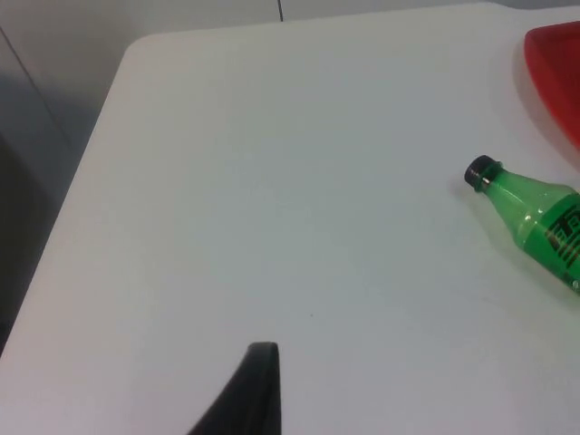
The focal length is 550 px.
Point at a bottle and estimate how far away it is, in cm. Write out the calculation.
Pixel: (538, 210)
Edges: (515, 241), (559, 185)
Size in the image = √((559 - 515)² + (241 - 185)²) = 71 px
Real size ≈ 5.6 cm
Depth = focal length × real size / size in the image = 550 × 5.6 / 71 = 43.4 cm
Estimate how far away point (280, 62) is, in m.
0.692
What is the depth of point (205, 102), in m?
0.660
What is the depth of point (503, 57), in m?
0.641
